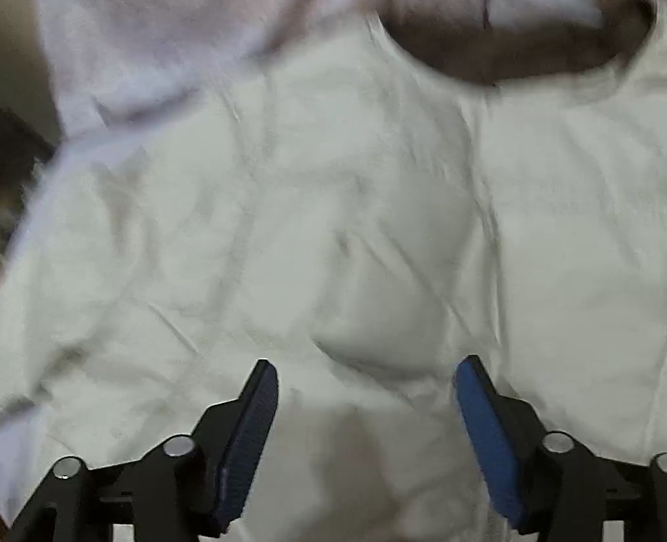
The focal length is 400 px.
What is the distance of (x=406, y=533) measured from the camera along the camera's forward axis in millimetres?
121

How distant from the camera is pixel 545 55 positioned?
0.190 m

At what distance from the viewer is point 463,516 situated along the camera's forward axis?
0.120 meters

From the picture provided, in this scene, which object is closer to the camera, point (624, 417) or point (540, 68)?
point (624, 417)

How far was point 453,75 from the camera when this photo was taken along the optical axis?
20.8cm

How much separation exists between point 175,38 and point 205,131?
162 mm

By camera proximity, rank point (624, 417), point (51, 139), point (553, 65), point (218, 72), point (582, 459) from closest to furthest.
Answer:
point (582, 459) → point (624, 417) → point (553, 65) → point (218, 72) → point (51, 139)

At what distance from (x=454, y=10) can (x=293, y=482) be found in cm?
31.5

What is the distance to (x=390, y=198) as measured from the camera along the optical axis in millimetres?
191

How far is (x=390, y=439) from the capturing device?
14.3 centimetres

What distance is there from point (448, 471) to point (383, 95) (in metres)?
0.195

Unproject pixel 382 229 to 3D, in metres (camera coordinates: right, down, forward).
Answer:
(0.023, -0.019, 0.185)

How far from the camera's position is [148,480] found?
0.066m

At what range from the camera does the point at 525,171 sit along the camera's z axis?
174mm

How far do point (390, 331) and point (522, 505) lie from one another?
0.106 meters

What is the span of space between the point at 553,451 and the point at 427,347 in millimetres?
90

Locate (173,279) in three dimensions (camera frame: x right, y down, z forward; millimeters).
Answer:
(-94, 5, 222)

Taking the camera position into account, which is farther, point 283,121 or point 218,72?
point 218,72

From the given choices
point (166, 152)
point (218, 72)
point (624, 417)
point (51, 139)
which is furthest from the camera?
point (51, 139)

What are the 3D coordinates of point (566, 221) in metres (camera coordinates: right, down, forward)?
(0.106, -0.022, 0.159)

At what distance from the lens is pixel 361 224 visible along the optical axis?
0.190 metres

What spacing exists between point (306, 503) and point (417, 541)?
0.045m

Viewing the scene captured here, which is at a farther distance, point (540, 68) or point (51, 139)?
point (51, 139)
